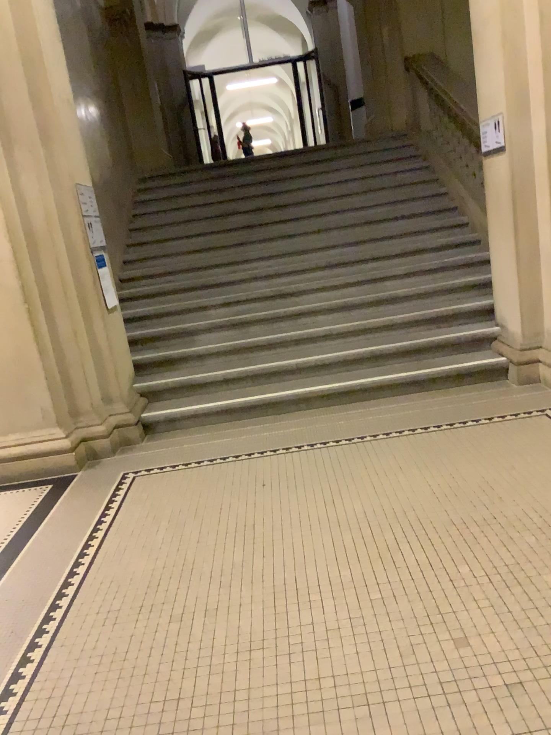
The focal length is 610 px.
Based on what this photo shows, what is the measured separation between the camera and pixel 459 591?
2168mm

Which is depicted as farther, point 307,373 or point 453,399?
point 307,373

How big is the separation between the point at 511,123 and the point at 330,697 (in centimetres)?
361

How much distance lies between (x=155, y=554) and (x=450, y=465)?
1.55 metres

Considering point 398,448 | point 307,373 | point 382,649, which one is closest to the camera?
point 382,649

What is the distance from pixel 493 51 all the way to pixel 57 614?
13.8 feet

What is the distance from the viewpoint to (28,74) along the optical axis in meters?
3.81

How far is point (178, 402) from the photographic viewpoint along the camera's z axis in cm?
458

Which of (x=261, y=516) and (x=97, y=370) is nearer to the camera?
(x=261, y=516)

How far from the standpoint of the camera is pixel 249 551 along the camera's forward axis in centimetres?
265

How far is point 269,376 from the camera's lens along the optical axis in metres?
4.75

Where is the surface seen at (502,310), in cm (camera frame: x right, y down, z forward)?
(169, -37, 453)

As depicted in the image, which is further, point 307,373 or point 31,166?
point 307,373

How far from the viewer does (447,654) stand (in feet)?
6.19

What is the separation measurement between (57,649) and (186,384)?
2655 millimetres

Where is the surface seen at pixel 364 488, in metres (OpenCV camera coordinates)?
(0.46, 0.65, 3.09)

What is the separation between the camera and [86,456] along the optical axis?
4113 mm

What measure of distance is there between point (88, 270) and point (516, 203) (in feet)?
9.63

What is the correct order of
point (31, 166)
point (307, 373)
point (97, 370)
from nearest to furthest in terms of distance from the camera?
point (31, 166), point (97, 370), point (307, 373)

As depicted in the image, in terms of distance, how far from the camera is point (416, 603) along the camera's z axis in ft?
7.03

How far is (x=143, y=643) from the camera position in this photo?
2.16 meters

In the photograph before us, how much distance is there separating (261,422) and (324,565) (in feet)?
6.20

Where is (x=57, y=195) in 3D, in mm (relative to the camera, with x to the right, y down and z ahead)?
(-1419, -1074, 4000)
